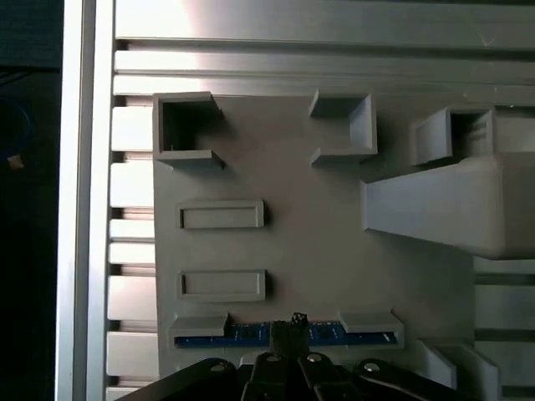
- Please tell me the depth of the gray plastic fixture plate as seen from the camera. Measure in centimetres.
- 22.4 cm from the camera.
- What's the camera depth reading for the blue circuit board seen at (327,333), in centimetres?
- 20.8 cm, roughly.
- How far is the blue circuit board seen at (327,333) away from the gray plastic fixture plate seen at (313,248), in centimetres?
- Just about 5.5 cm.
